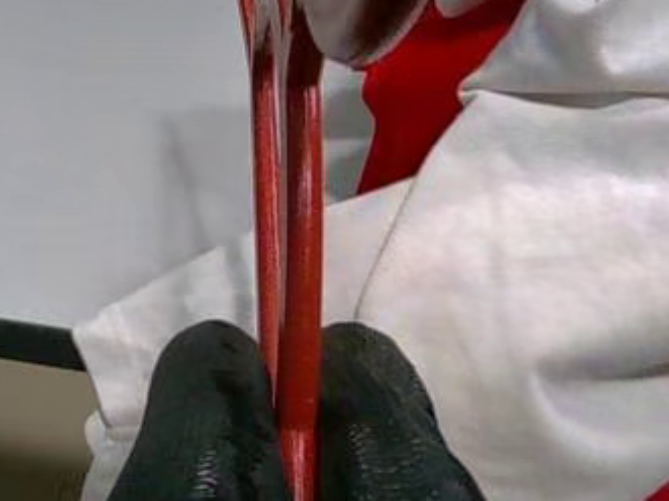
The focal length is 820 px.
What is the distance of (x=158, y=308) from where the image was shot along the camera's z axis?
0.213 m

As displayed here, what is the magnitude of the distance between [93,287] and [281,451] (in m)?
0.189

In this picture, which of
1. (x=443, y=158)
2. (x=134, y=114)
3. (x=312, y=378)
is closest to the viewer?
(x=312, y=378)

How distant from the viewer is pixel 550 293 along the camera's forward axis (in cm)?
17.2

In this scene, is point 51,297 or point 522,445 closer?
point 522,445

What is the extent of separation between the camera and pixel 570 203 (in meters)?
0.184

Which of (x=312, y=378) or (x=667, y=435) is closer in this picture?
(x=312, y=378)

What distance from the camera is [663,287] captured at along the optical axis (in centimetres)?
17.2

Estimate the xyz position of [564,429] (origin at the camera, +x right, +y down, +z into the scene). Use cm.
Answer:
(4.5, 3.6, 16.6)

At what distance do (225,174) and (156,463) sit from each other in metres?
0.257

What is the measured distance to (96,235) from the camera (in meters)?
0.276

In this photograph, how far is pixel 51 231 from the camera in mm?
276

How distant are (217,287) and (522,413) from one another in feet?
0.276

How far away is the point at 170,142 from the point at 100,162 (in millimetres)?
32

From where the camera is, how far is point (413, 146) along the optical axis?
0.255 m

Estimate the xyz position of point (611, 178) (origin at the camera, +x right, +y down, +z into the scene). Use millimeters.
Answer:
(59, -15, 187)

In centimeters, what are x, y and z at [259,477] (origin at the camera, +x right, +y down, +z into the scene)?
(-0.6, 1.8, 6.5)

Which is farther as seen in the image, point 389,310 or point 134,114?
point 134,114

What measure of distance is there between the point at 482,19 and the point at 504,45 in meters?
0.028

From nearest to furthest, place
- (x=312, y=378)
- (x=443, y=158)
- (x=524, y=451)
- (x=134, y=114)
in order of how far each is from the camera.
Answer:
(x=312, y=378) → (x=524, y=451) → (x=443, y=158) → (x=134, y=114)

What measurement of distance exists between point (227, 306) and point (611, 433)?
0.306 ft

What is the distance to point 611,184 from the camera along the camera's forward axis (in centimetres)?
18.5

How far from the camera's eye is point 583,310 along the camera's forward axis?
0.169 m
